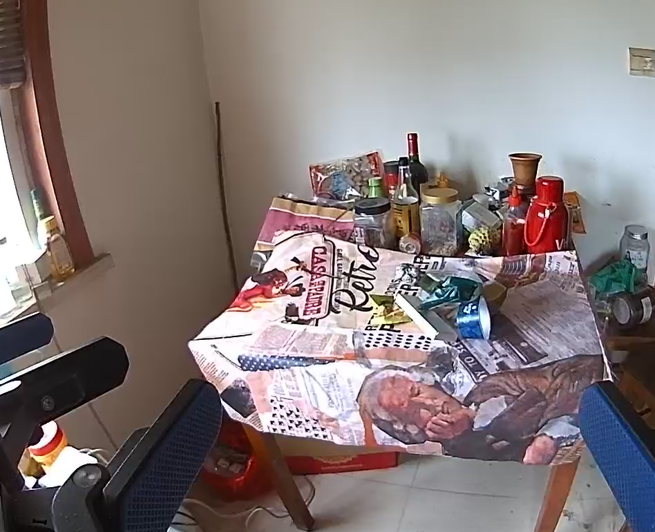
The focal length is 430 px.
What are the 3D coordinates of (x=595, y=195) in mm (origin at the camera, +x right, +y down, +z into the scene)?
(807, -219, 1101)

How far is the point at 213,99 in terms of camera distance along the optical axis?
146.5 cm

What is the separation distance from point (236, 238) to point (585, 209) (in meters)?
1.268

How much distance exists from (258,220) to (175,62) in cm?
66.1

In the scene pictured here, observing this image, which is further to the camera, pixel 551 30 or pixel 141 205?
pixel 141 205

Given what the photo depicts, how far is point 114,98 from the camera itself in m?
1.069

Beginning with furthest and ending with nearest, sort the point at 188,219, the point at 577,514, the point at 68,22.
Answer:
the point at 188,219
the point at 577,514
the point at 68,22

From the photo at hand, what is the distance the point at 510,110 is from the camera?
110.4 cm

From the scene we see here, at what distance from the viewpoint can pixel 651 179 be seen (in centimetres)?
99.7

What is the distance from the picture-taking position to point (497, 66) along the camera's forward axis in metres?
1.064

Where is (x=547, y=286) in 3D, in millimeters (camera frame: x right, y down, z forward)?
(463, 44, 816)

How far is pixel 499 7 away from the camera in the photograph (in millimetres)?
981

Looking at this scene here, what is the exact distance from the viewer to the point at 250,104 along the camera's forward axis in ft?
4.659

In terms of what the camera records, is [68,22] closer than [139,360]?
Yes

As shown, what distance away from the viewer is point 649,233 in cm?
106.7

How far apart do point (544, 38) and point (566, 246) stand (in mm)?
615

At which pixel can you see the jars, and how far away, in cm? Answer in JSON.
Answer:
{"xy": [441, 221], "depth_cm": 101.8}

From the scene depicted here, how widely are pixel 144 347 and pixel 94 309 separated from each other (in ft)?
0.776

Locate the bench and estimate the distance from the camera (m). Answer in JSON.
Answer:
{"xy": [306, 356], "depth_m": 0.745}
